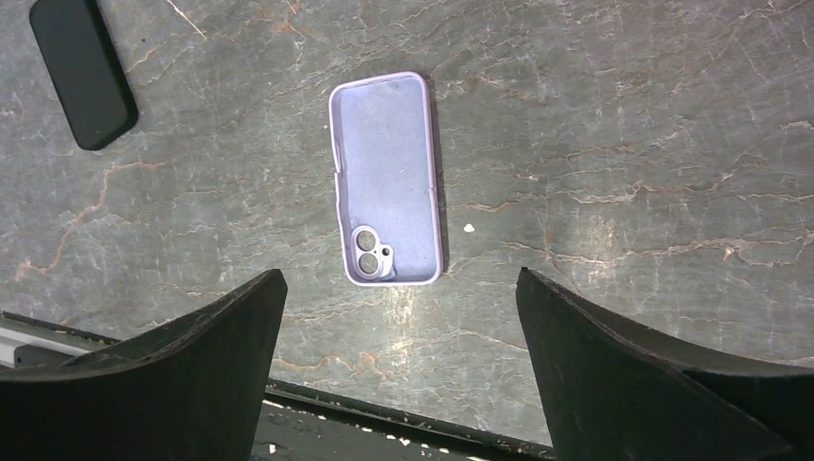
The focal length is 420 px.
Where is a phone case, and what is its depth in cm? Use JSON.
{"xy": [380, 105], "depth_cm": 30.6}
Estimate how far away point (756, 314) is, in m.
0.246
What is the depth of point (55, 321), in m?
0.451
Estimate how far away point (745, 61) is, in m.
0.236
